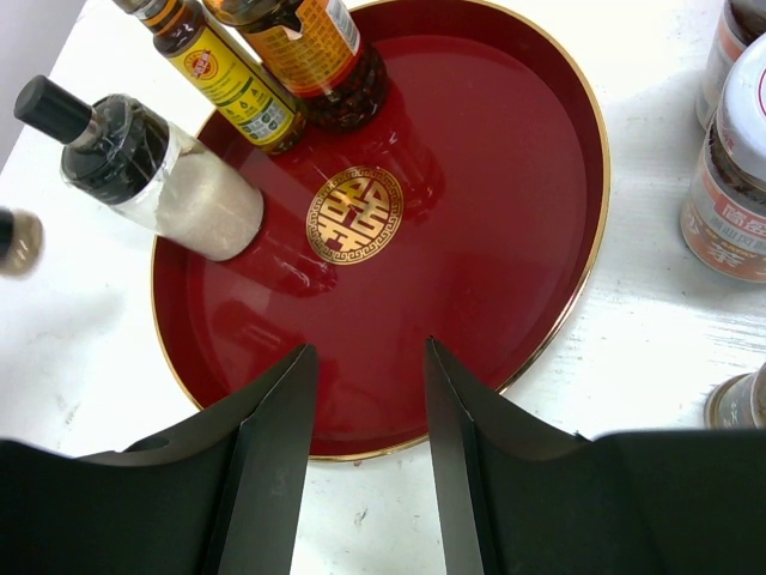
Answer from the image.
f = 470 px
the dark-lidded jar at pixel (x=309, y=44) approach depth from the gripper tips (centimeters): 19.1
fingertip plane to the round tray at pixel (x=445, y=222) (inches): 5.0
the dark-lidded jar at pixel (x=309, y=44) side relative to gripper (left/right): left
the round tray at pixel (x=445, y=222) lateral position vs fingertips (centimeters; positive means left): -4.1
